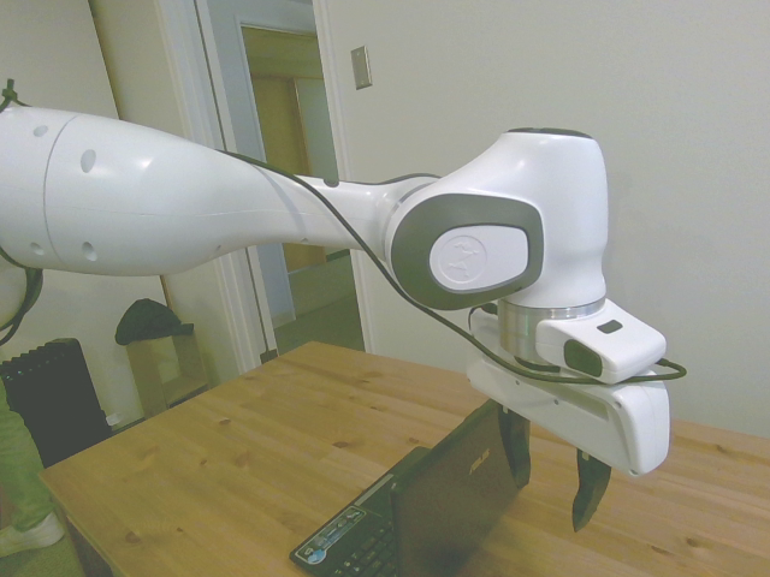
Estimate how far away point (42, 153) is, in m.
0.28
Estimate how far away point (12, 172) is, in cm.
27.3
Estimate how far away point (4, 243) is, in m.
0.29
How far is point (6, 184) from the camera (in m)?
0.27
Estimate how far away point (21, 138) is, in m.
0.28
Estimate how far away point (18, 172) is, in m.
0.27
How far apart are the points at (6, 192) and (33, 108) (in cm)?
6.2
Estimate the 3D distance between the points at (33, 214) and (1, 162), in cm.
3.2
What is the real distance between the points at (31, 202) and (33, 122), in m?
0.05
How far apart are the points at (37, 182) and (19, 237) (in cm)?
3.9
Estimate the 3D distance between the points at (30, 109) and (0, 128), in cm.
2.4
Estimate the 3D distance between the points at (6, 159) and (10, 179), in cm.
1.2
